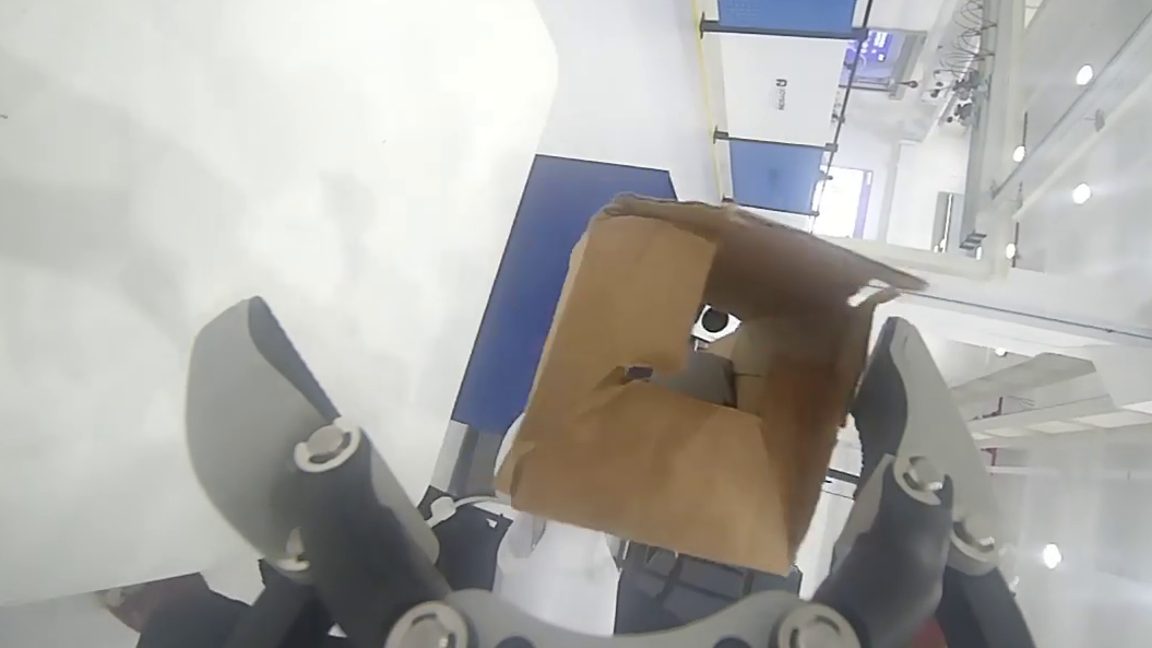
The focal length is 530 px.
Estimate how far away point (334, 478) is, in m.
0.074
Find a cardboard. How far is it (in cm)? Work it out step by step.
Pixel: (638, 459)
Edges: (550, 331), (837, 428)
Apparent size = √((837 - 550)² + (428 - 331)²) = 303 px
Real size ≈ 7.3 cm
Depth = focal length × real size / apparent size = 530 × 7.3 / 303 = 12.8 cm
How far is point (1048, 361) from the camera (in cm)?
586.5
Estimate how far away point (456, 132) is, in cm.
51.5
